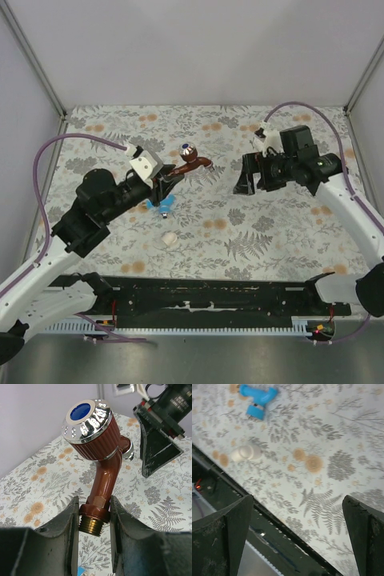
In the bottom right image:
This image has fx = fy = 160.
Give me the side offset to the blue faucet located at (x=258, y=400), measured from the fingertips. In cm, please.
Close to 8.8cm left.
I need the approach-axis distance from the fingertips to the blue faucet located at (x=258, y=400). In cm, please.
Roughly 28.5cm.
